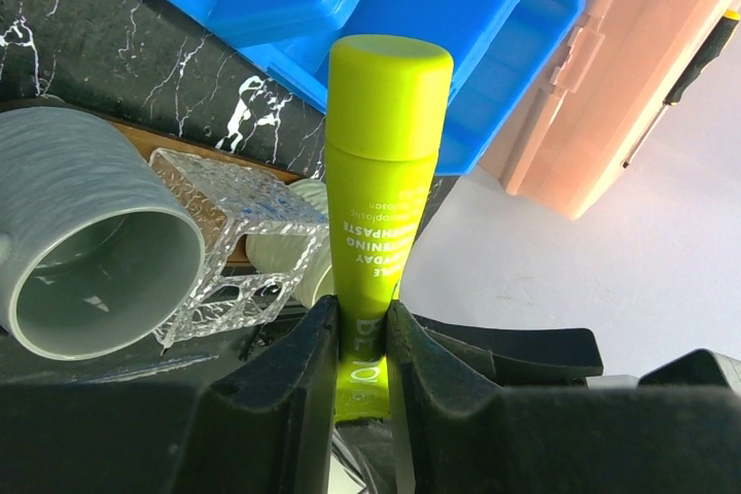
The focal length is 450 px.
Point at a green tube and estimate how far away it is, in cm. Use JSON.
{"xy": [389, 77], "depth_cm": 8.9}
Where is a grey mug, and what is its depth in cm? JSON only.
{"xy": [119, 256], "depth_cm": 26.5}
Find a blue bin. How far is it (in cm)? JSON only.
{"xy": [504, 67], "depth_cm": 46.2}
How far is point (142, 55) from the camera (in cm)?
26.4
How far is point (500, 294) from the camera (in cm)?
80.9
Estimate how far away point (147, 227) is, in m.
0.259
